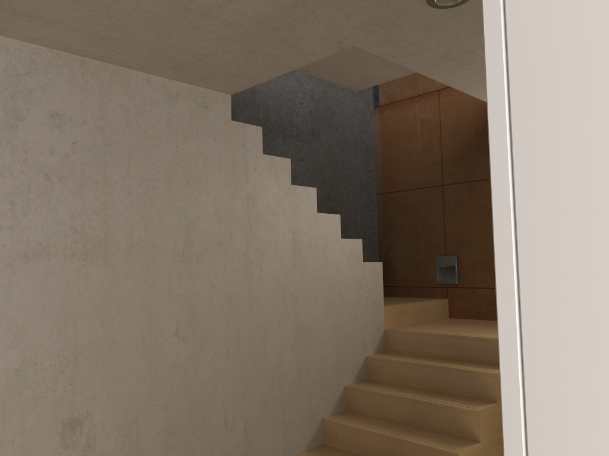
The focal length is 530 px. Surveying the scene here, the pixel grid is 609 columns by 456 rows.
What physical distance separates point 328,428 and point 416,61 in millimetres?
2455

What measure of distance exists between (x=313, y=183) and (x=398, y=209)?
1.01m

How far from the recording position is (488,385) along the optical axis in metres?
3.35

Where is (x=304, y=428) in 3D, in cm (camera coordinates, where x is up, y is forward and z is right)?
(-135, 355, 0)

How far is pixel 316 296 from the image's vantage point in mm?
3712

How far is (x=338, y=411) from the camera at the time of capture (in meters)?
3.80

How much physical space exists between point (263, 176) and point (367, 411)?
180cm

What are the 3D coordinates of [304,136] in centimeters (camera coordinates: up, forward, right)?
(84, 488, 0)

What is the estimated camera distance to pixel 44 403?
2418 millimetres

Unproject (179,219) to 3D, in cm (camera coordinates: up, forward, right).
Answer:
(5, 298, -70)

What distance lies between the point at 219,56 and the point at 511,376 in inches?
98.9

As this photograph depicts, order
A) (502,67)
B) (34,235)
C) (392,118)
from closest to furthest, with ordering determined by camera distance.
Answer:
(502,67) < (34,235) < (392,118)

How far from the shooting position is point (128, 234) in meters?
2.76

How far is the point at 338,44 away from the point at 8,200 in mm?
1694

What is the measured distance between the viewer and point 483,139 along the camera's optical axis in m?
4.76

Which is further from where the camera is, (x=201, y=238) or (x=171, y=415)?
(x=201, y=238)

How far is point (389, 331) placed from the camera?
4206 millimetres

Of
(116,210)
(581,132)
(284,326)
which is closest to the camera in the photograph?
(581,132)

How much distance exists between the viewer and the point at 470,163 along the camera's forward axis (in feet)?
15.9

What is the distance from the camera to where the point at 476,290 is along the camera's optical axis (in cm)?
476

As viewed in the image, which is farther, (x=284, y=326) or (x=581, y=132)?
(x=284, y=326)

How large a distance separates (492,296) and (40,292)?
3.64 m

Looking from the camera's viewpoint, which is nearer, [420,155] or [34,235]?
[34,235]
